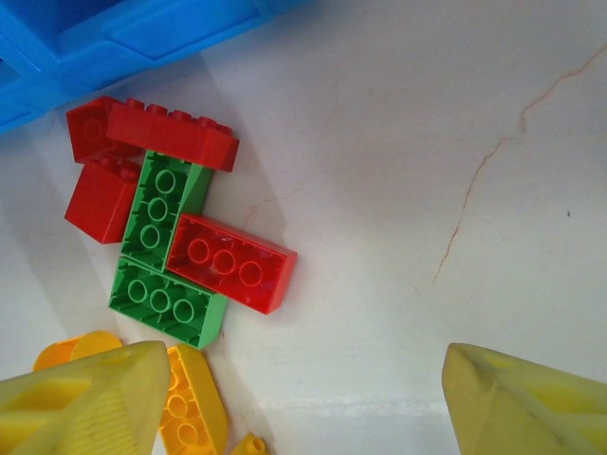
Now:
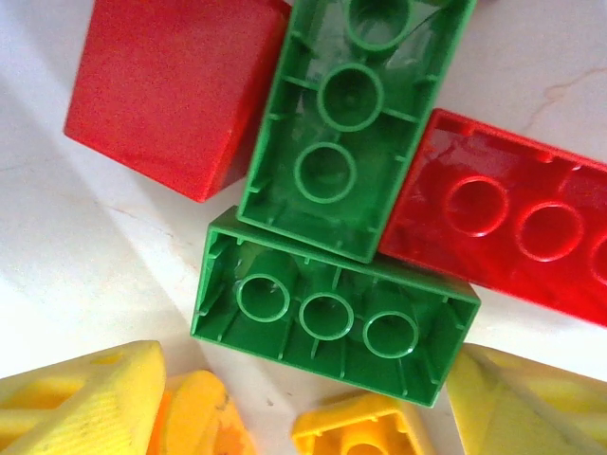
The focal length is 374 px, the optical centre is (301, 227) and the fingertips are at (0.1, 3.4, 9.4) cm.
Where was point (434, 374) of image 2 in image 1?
[199, 331]
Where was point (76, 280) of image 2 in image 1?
[75, 290]
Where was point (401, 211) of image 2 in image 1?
[172, 252]
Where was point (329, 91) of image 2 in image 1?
[152, 207]
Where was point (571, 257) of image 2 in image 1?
[234, 274]
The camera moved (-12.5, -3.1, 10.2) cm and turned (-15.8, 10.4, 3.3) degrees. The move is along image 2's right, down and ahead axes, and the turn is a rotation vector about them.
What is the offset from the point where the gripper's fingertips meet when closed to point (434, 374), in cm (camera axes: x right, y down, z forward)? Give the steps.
Match in image 1: (199, 331)
Lens distortion: small
With the camera's turn undone = (199, 331) rotated by (15.8, -10.4, -3.3) degrees = (131, 236)
Disparity in x = 131 − 434 = -303 px
Pixels from centre = 131 − 301 = -170 px
Depth = (focal length × move right − pixels from centre × move ahead) ÷ disparity = (374 × (-12.5) − (-170) × 10.2) ÷ (-303) = (-4675 − (-1734)) ÷ (-303) = -2941 ÷ (-303) = 9.7 cm
Right of the camera = (x − centre x) × depth ÷ focal length = (434 − 301) × 9.7 ÷ 374 = 3.4 cm
Down from the camera = (y − centre y) × depth ÷ focal length = (374 − 227) × 9.7 ÷ 374 = 3.8 cm
From the fingertips = (right, down, depth) − fingertips = (3.4, 3.8, 9.7) − (0.1, 3.4, 9.4) = (3.3, 0.4, 0.3) cm
Between the fingers? maybe
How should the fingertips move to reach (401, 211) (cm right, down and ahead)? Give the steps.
Match in image 1: (172, 252)
Lens distortion: small
With the camera's turn undone = (172, 252) rotated by (15.8, -10.4, -3.3) degrees = (85, 155)
Disparity in x = 85 − 401 = -316 px
Pixels from centre = 85 − 301 = -216 px
Depth = (focal length × move right − pixels from centre × move ahead) ÷ disparity = (374 × (-12.5) − (-216) × 10.2) ÷ (-316) = (-4675 − (-2203.2)) ÷ (-316) = -2471.8 ÷ (-316) = 7.8 cm
Right of the camera = (x − centre x) × depth ÷ focal length = (401 − 301) × 7.8 ÷ 374 = 2.1 cm
Down from the camera = (y − centre y) × depth ÷ focal length = (211 − 227) × 7.8 ÷ 374 = -0.3 cm
From the fingertips = (right, down, depth) − fingertips = (2.1, -0.3, 7.8) − (0.1, 3.4, 9.4) = (2.0, -3.7, -1.6) cm
Between the fingers? no
